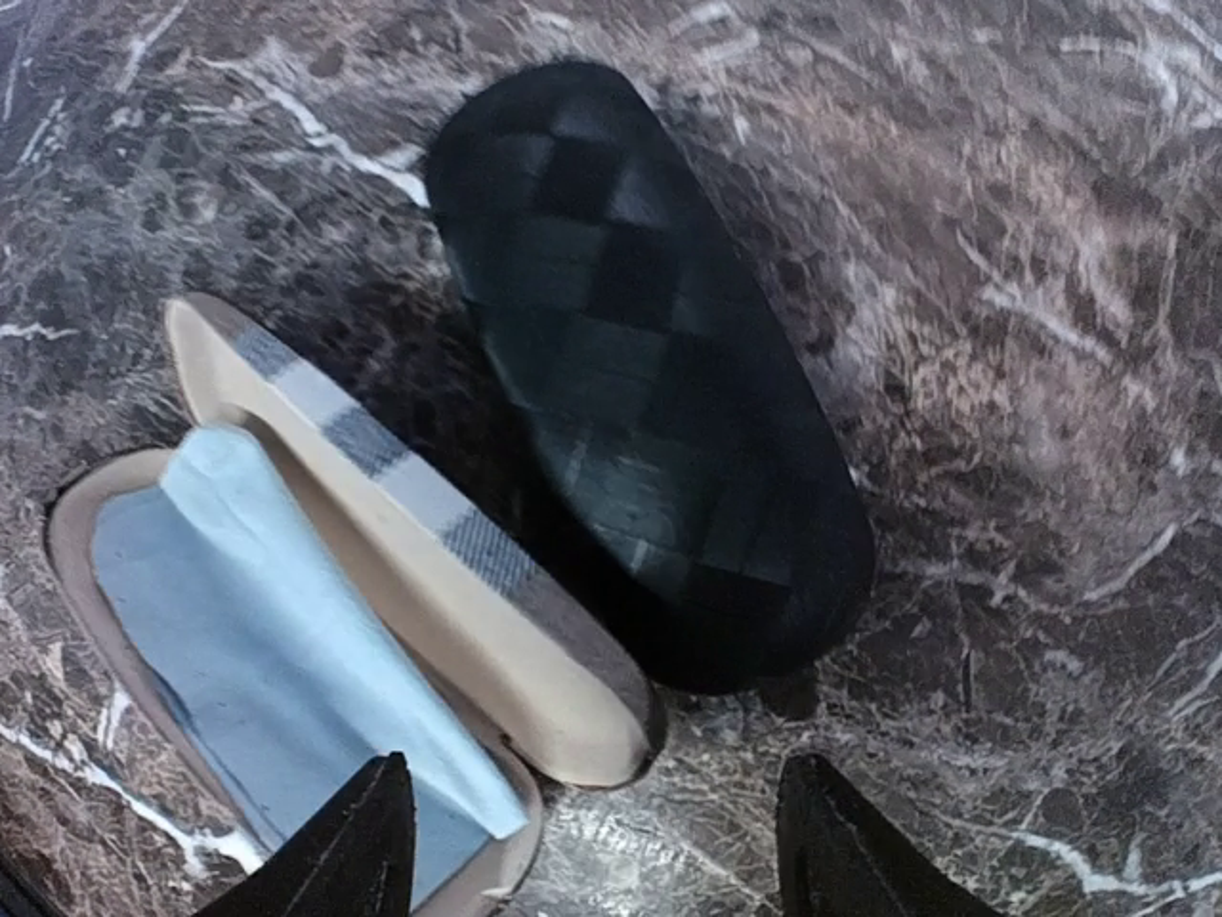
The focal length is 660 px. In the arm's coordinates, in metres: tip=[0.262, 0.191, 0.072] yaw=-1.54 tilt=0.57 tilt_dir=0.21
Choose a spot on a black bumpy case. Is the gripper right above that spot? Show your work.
Black bumpy case: at (650, 383)
Going straight down, the gripper lands at: (609, 746)
Error right in the picture: about 0.008 m
Error up in the picture: about 0.070 m
Picture right, in the arm's axes = (cos(yaw), sin(yaw)) = (cos(-1.54), sin(-1.54)) = (0.031, -1.000)
Picture up, in the arm's axes = (-sin(yaw), cos(yaw)) = (1.000, 0.031)
Move = error right * picture right + error up * picture up = 0.008 * (0.031, -1.000) + 0.070 * (1.000, 0.031) = (0.070, -0.006) m
New position = tip + move = (0.262, 0.191) + (0.070, -0.006) = (0.332, 0.185) m
Length of the move = sqrt(0.070^2 + (-0.006)^2) = 0.070 m
Lined up (within 0.02 m)? 0.070 >= 0.02, so no
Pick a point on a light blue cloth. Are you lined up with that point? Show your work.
Light blue cloth: at (268, 650)
Going straight down, the gripper lands at: (609, 746)
Error right in the picture: about -0.092 m
Error up in the picture: about 0.009 m
Picture right, in the arm's axes = (cos(yaw), sin(yaw)) = (cos(-1.54), sin(-1.54)) = (0.031, -1.000)
Picture up, in the arm's axes = (-sin(yaw), cos(yaw)) = (1.000, 0.031)
Move = error right * picture right + error up * picture up = -0.092 * (0.031, -1.000) + 0.009 * (1.000, 0.031) = (0.006, 0.092) m
New position = tip + move = (0.262, 0.191) + (0.006, 0.092) = (0.268, 0.283) m
Length of the move = sqrt(0.006^2 + 0.092^2) = 0.092 m
Lined up (within 0.02 m)? 0.092 >= 0.02, so no
